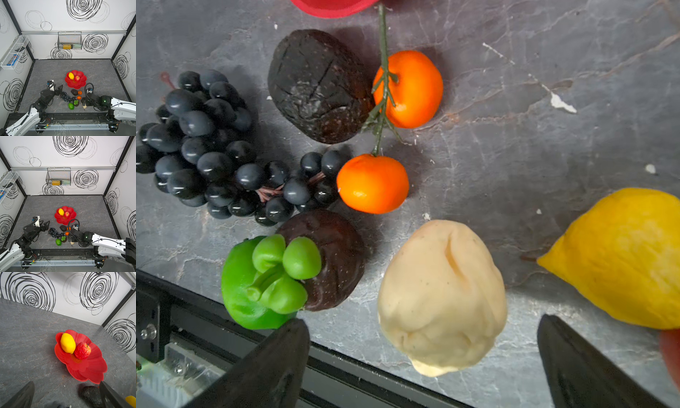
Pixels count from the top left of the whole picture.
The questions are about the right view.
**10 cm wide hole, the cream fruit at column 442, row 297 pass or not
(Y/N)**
Y.

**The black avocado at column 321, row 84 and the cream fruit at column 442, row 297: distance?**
Around 11.7 cm, point to point.

